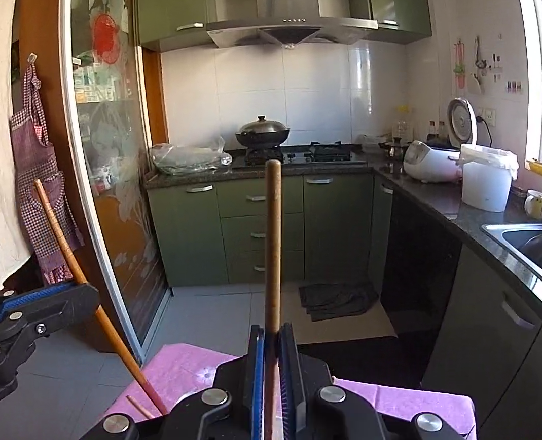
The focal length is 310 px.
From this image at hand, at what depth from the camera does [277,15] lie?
1.548 m

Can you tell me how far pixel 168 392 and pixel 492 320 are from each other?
79.5 cm

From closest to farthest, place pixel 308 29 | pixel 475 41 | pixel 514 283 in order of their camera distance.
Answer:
pixel 514 283
pixel 475 41
pixel 308 29

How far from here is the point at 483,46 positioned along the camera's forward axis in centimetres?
114.5

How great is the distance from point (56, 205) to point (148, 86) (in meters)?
1.051

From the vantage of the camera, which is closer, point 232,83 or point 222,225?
point 222,225

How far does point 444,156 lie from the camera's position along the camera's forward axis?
1192 millimetres

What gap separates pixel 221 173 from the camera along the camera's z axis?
1.651 metres

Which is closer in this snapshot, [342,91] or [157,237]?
[157,237]

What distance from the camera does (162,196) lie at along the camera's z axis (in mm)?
1672

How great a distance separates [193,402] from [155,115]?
2085mm

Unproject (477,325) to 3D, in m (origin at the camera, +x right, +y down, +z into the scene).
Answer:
(0.600, 0.283, 0.717)

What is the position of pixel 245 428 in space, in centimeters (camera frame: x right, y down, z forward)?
(-0.7, 5.3, 6.7)

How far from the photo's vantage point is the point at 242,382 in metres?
0.085

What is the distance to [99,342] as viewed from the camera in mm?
1409

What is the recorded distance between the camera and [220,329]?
1.637 metres

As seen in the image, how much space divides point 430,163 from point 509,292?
2.530ft

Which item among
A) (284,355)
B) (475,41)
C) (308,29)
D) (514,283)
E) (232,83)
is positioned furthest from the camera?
(232,83)

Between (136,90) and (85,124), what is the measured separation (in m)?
0.604

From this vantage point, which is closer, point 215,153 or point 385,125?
point 215,153

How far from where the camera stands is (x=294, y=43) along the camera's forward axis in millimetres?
1691

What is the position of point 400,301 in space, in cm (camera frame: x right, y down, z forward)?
(61.7, 37.1, 135.9)

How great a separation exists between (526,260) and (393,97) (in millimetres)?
1725
